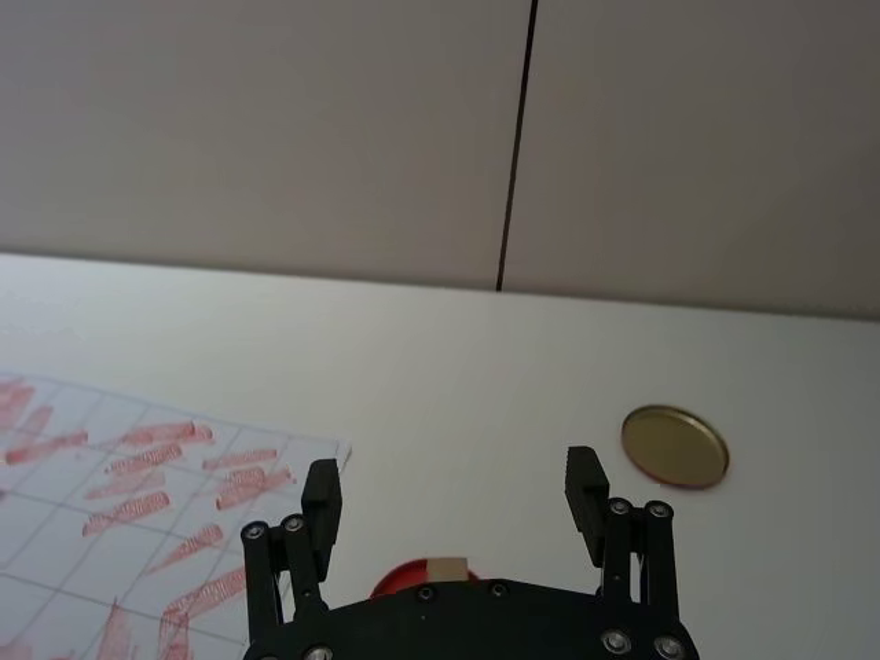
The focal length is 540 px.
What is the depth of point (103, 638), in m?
0.244
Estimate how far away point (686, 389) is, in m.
0.395
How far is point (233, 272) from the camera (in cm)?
47.0
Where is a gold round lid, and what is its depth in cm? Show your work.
Location: (673, 443)
Endpoints: (621, 433), (729, 460)
Apparent size = √((729 − 621)² + (460 − 433)²) = 111 px
Actual size ≈ 6.8 cm
Depth = focal length × actual size / apparent size = 540 × 6.8 / 111 = 33.1 cm
